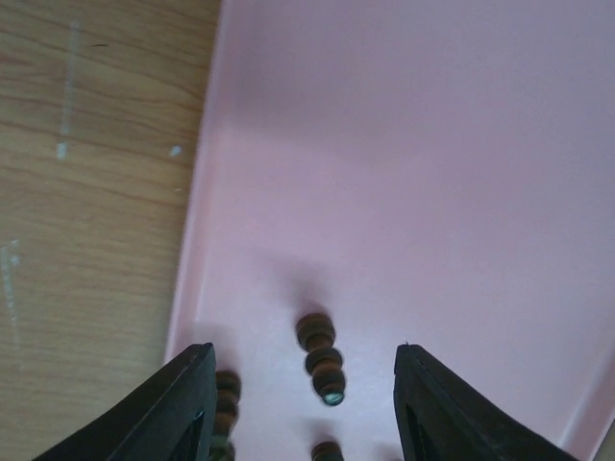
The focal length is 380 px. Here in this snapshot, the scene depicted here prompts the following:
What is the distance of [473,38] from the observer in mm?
141

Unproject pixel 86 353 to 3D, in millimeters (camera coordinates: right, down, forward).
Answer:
(-92, 51, 157)

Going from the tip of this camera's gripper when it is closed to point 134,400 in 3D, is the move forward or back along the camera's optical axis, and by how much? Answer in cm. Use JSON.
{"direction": "back", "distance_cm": 3.1}

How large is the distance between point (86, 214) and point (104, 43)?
6.1cm

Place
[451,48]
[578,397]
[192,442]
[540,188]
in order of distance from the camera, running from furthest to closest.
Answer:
[578,397] → [540,188] → [451,48] → [192,442]

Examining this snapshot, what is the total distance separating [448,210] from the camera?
159mm

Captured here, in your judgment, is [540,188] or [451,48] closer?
[451,48]

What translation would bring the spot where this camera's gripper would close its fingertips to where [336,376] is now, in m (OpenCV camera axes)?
(0.011, 0.015, 0.035)

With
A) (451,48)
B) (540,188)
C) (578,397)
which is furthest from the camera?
(578,397)

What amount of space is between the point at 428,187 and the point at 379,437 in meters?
0.126

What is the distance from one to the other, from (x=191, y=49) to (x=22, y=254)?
0.101 m

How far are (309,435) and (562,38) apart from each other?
0.203 m

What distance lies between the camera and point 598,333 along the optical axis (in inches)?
7.35

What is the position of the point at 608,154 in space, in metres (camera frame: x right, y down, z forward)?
(0.132, -0.034, 0.161)

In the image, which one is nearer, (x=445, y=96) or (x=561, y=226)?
(x=445, y=96)

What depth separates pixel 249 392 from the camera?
0.557 ft

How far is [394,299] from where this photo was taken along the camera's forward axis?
6.57 inches

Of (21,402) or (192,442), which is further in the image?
(21,402)

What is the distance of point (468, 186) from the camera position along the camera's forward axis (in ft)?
0.516

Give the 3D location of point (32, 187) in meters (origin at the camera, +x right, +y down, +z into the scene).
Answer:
(-0.100, -0.016, 0.137)

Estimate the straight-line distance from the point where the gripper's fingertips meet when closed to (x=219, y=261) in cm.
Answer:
7.0

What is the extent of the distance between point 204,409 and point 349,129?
107mm

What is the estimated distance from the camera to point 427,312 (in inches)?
6.73

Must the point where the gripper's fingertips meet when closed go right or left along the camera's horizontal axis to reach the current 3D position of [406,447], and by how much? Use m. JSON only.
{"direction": "right", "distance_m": 0.022}

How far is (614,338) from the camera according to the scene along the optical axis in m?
0.188

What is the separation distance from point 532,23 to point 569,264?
106 millimetres

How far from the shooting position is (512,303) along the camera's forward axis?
6.92 inches
